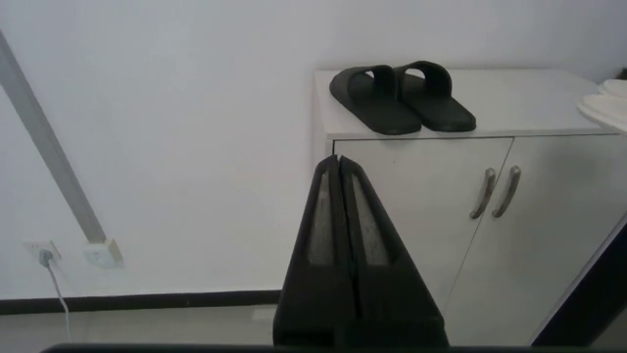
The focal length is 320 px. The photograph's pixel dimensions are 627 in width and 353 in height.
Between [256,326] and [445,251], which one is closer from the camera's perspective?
[445,251]

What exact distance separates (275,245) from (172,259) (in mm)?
281

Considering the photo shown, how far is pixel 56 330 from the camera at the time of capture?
0.894 m

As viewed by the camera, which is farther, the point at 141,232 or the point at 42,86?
the point at 141,232

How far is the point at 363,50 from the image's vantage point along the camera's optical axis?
604 millimetres

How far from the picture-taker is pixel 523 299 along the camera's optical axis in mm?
628

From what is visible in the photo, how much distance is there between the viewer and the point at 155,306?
36.93 inches

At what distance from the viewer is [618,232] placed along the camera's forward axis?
0.533m

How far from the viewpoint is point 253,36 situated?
1.883ft

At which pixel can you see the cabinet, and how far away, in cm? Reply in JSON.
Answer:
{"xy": [411, 201], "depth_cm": 45.0}

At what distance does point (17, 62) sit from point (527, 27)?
95.6 cm

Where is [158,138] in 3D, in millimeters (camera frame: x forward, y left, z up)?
(660, 320, 85)

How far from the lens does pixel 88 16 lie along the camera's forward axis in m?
0.539

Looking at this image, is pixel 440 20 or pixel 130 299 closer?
pixel 440 20

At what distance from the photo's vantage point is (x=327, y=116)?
416 mm

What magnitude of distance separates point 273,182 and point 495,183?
45.6 cm

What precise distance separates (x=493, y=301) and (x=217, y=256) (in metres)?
0.661

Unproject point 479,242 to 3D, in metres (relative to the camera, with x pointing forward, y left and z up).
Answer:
(0.517, -0.276, -0.103)
